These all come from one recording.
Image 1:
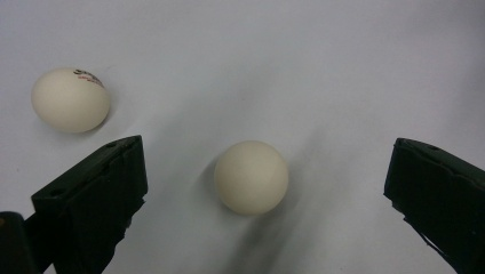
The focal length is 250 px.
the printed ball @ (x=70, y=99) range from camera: 5.4 inches
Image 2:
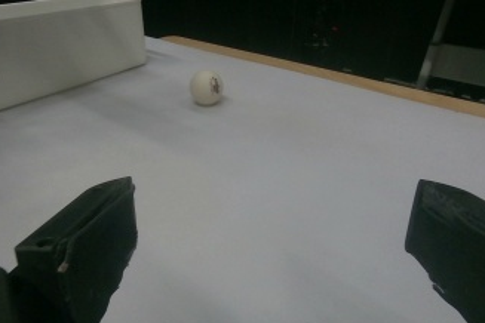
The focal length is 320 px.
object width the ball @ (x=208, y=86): 1.5 inches
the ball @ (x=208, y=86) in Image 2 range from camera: 14.5 inches
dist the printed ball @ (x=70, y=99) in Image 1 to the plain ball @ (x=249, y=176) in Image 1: 4.3 inches
